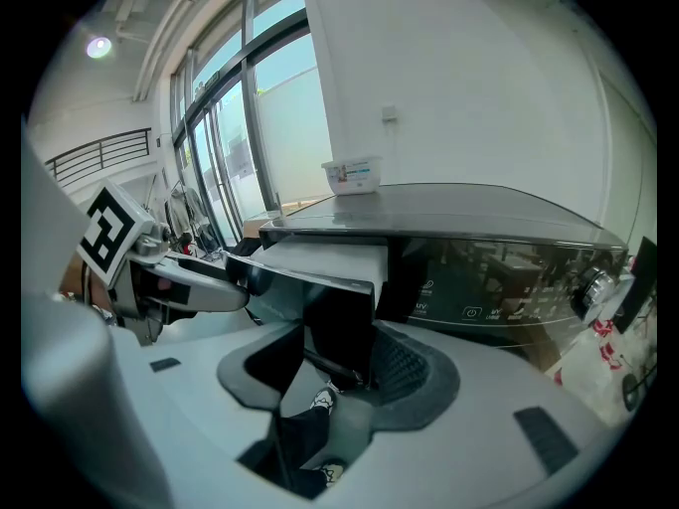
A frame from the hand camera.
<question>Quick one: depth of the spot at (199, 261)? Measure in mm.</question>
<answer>Estimated at 171 millimetres.</answer>
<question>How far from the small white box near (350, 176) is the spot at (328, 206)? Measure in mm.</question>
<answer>About 182 millimetres, straight-line.</answer>
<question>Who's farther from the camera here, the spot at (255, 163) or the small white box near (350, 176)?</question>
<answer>The spot at (255, 163).</answer>
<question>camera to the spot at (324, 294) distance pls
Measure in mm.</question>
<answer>Somewhere near 89 millimetres.</answer>
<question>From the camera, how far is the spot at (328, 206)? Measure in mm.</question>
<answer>I'd say 230 millimetres.</answer>
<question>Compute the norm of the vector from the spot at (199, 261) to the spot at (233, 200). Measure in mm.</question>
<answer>Looks like 2174 millimetres.</answer>
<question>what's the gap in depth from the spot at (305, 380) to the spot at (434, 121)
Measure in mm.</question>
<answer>The gap is 92 millimetres.</answer>
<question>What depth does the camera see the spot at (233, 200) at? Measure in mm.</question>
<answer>Depth: 1789 millimetres.</answer>
